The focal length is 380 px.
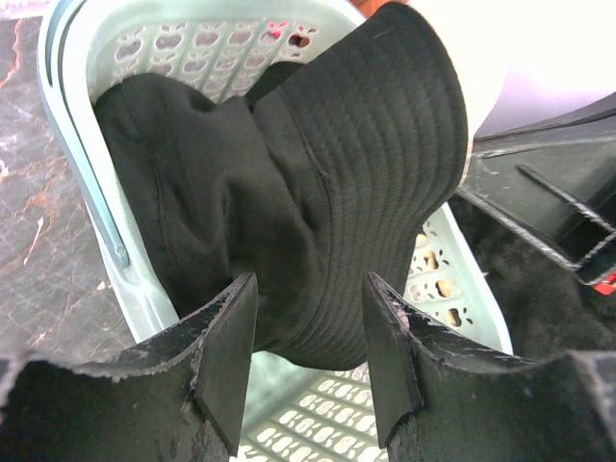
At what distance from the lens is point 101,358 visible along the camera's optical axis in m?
0.263

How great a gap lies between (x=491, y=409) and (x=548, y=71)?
0.542 meters

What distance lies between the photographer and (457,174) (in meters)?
0.164

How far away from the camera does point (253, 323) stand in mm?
133

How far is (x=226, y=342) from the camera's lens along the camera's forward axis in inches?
3.66

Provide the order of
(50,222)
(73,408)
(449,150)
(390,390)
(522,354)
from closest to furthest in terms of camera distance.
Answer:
(73,408), (390,390), (449,150), (50,222), (522,354)

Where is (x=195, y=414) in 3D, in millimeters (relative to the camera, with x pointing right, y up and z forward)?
(-22, -34, 69)

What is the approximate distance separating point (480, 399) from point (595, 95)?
0.533 meters

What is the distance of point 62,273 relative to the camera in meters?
0.261

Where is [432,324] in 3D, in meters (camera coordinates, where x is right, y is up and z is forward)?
(0.029, -0.023, 0.092)

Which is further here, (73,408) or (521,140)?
(521,140)

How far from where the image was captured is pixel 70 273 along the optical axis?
0.264 m

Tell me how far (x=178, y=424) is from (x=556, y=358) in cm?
5.6

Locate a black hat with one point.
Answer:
(318,192)

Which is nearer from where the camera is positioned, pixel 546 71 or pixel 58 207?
pixel 58 207

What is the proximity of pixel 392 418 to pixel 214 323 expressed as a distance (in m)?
0.049

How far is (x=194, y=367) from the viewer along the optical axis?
0.070 metres

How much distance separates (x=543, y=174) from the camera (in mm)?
162
